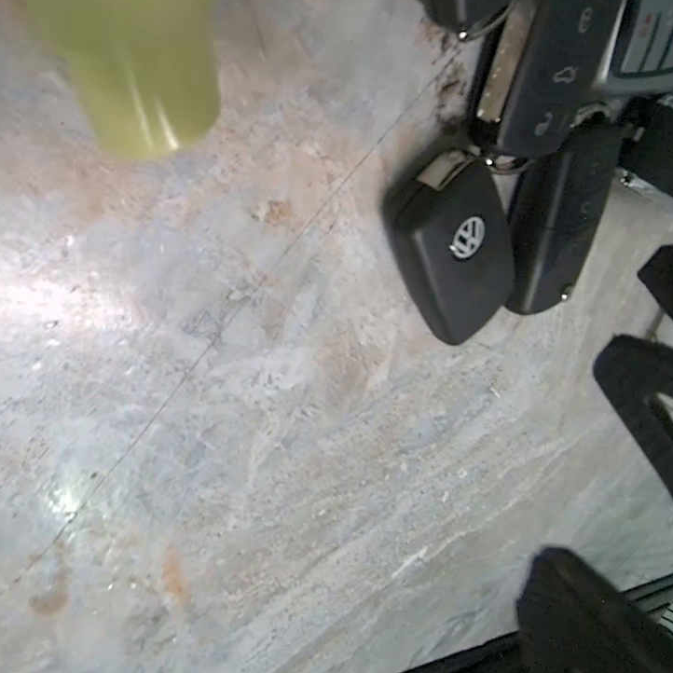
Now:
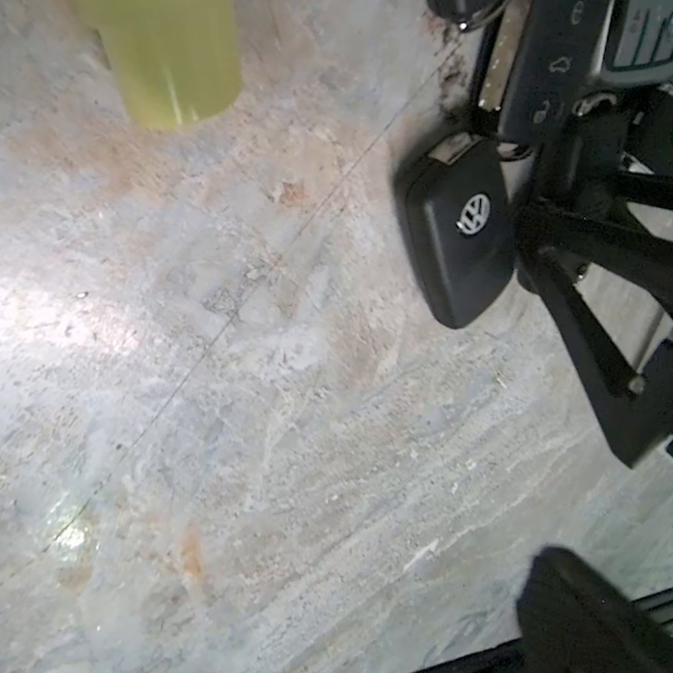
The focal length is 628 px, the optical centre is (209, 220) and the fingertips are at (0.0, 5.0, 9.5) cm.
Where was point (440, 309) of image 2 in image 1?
[436, 326]
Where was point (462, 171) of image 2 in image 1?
[453, 196]
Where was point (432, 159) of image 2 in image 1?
[421, 184]
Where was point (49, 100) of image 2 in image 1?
[10, 122]
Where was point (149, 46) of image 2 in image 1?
[116, 72]
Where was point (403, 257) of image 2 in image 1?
[395, 274]
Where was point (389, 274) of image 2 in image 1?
[380, 289]
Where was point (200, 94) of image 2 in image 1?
[174, 121]
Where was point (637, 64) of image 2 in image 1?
[644, 71]
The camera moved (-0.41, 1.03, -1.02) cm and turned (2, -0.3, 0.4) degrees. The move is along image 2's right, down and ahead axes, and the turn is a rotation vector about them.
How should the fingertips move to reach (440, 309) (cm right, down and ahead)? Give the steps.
Match in image 1: (436, 326)
Lens distortion: small
Without the rotation = (436, 326) rotated by (-2, 0.3, -0.4) degrees = (442, 347)
Disparity in y = 347 - 309 = 38 px
Pixels from centre = 347 - 220 = 127 px
Depth = (focal length * move down - pixels from centre * move ahead) / disparity = (628 * 1.03 - 127 * (-1.02)) / 38 = (646.84 - (-129.54)) / 38 = 776.38 / 38 = 20.4 cm
Right of the camera: about 7.5 cm
Down from the camera: about 2.7 cm
Offset = (right, down, depth) - fingertips = (7.5, 2.7, 20.4) - (0.0, 5.0, 9.5) = (7.5, -2.3, 10.9) cm
Between the fingers? no
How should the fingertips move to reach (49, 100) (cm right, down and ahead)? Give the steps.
Match in image 1: (10, 122)
Lens distortion: small
Without the rotation = (10, 122) rotated by (-2, 0.3, -0.4) degrees = (14, 146)
Disparity in y = 146 - 100 = 46 px
Pixels from centre = 146 - 220 = -74 px
Depth = (focal length * move down - pixels from centre * move ahead) / disparity = (628 * 1.03 - (-74) * (-1.02)) / 46 = (646.84 - 75.48) / 46 = 571.36 / 46 = 12.4 cm
Right of the camera: about -3.1 cm
Down from the camera: about -2.2 cm
Offset = (right, down, depth) - fingertips = (-3.1, -2.2, 12.4) - (0.0, 5.0, 9.5) = (-3.1, -7.2, 2.9) cm
Between the fingers? no
